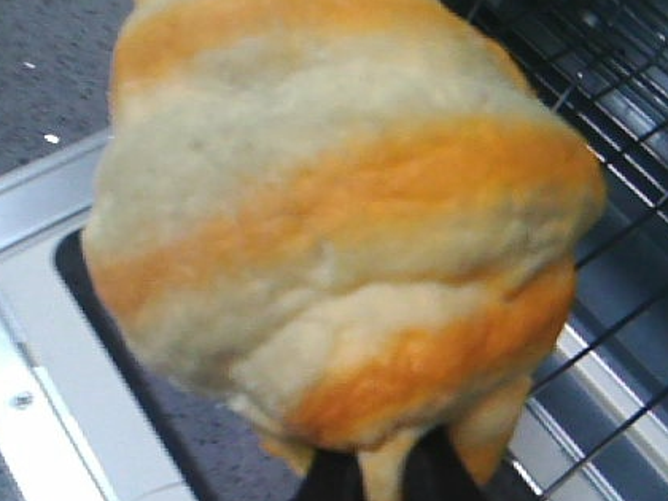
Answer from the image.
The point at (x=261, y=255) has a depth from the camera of 10.0 centimeters.
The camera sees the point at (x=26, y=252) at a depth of 27.9 centimeters.
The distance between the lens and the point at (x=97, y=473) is 23.8 centimeters.
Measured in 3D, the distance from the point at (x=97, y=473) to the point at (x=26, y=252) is 8.5 centimeters.
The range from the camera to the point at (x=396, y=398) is 9.8 centimeters.
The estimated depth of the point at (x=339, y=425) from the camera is 9.7 centimeters.
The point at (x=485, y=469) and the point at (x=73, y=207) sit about 21.7 centimeters from each other.
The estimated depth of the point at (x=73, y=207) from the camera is 29.0 centimeters.
